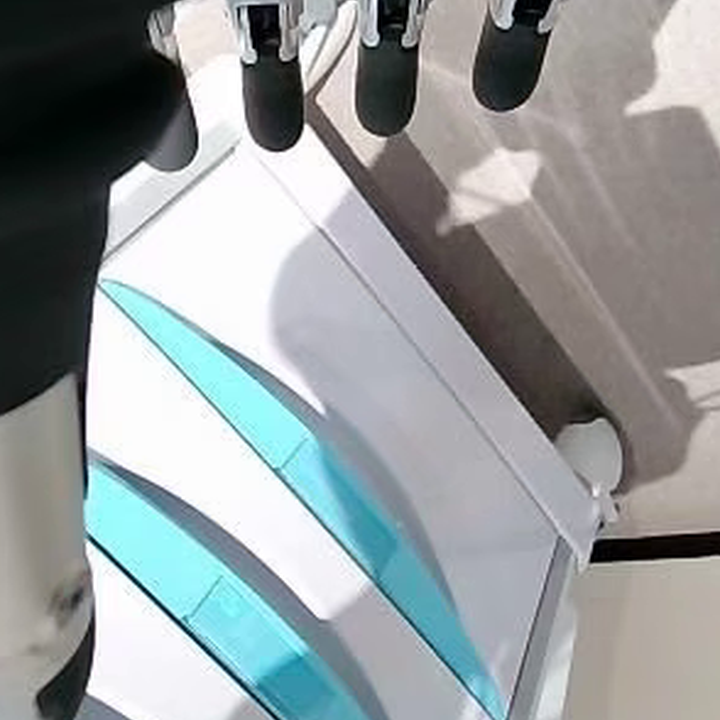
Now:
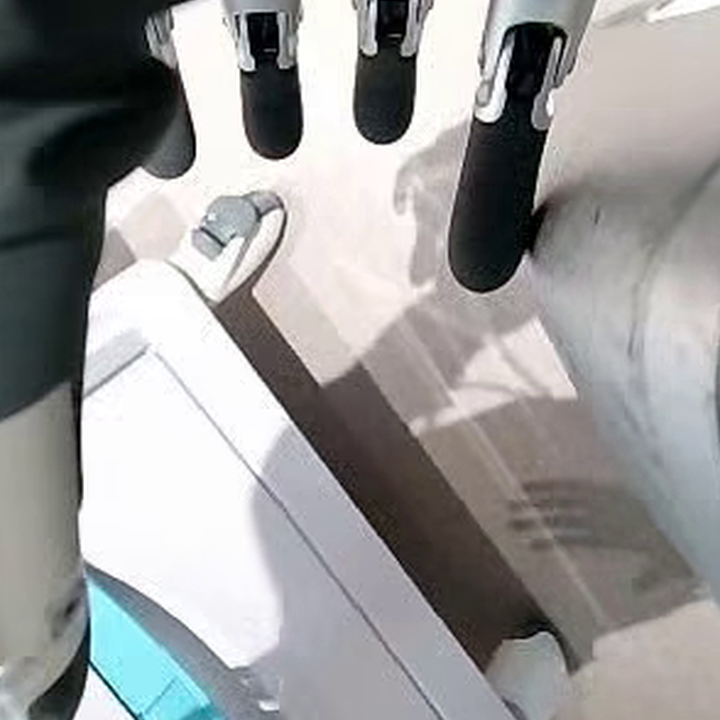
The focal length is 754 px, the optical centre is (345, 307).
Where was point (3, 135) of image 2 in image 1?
on the gripper
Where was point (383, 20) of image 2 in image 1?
on the gripper
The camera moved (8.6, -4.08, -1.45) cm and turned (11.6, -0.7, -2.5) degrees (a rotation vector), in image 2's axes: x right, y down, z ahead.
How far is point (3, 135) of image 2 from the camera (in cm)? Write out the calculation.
Match in image 1: it moves with the camera, so can't triangulate
Depth ≈ 4.7 cm
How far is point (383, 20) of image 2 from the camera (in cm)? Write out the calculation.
Match in image 1: it moves with the camera, so can't triangulate
Depth ≈ 16.3 cm
